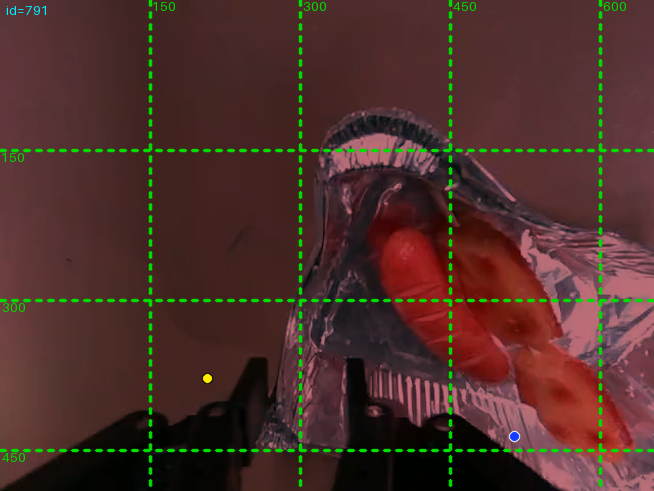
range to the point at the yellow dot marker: 233 mm.
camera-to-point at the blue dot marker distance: 202 mm.
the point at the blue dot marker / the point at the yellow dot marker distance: 171 mm.
